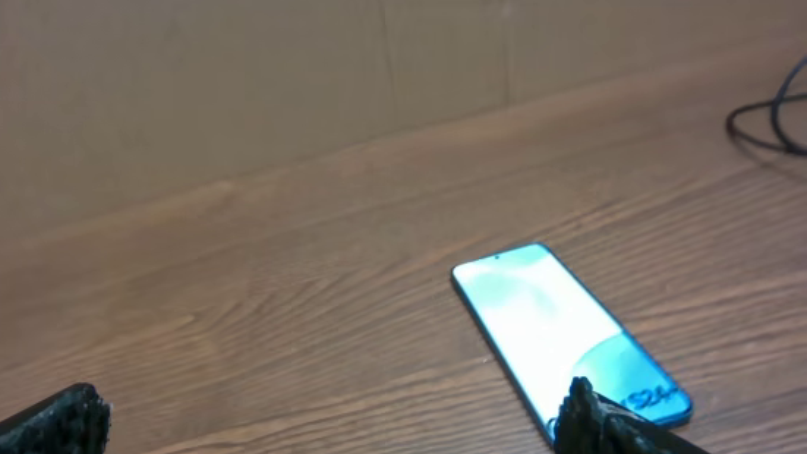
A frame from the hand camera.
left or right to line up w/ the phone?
right
